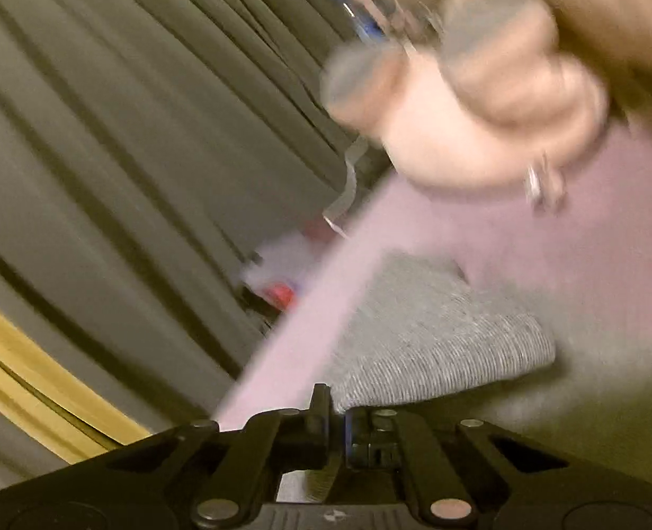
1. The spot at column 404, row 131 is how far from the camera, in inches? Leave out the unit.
14.8
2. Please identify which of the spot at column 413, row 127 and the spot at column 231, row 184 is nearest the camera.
spot at column 413, row 127
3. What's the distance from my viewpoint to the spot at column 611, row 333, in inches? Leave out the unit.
7.1
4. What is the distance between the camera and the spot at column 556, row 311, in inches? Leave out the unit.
8.6
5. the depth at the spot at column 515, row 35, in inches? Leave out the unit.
8.7
